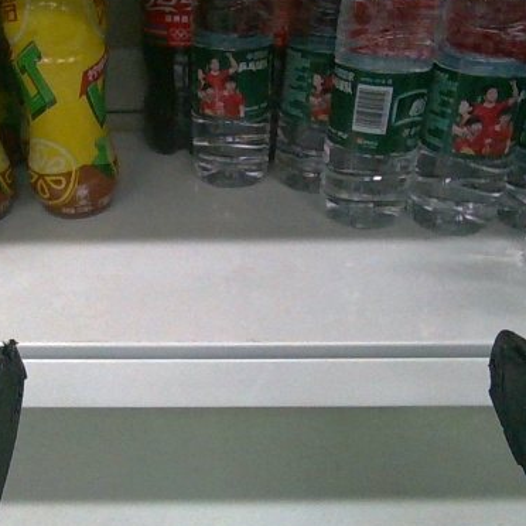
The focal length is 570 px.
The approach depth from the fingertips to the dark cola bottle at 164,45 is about 42.4cm.
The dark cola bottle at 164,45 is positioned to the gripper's left.
